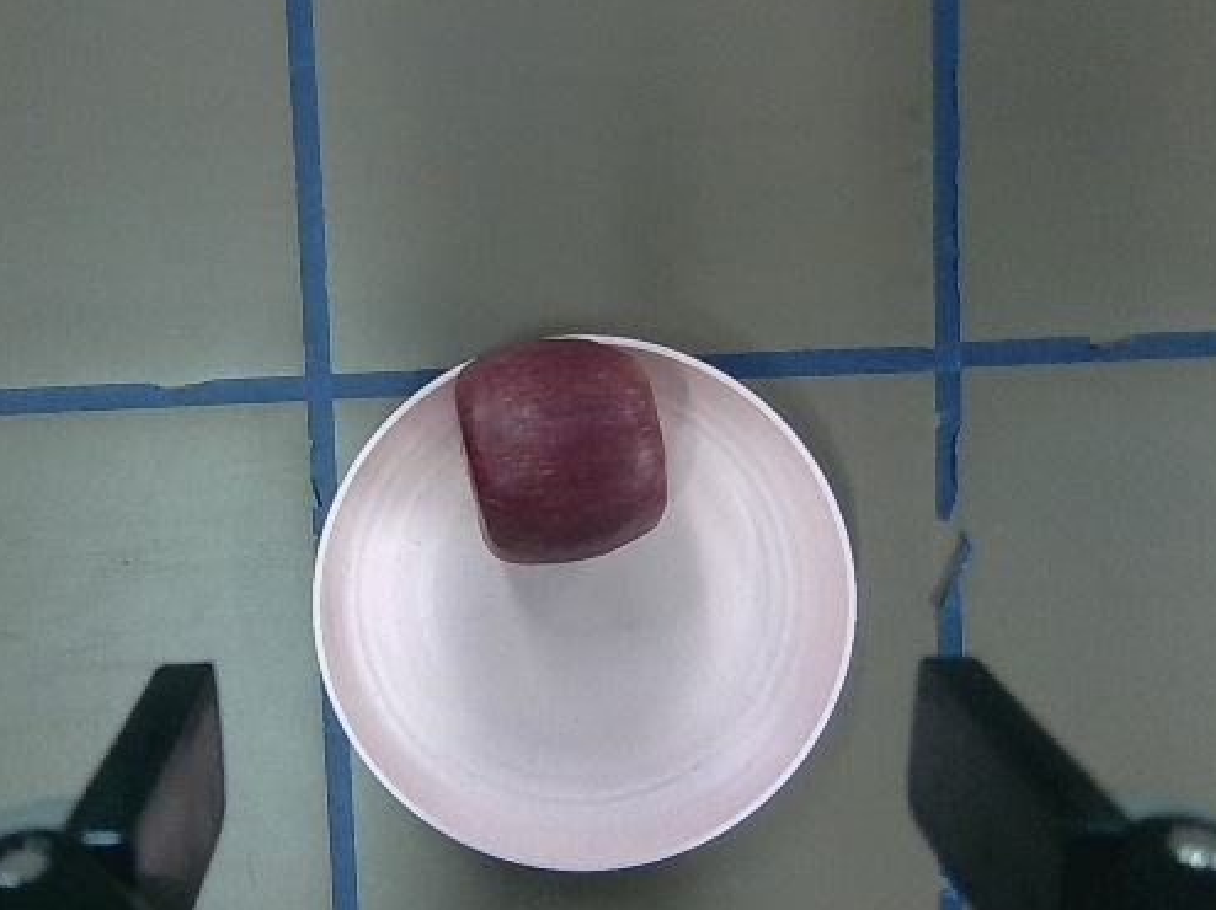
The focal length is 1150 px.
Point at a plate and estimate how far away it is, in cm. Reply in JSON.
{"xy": [589, 714], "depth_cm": 44.7}
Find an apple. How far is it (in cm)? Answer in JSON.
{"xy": [562, 431], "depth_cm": 36.5}
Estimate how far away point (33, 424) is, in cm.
44.5
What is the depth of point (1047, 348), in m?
0.440
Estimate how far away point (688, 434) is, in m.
0.435
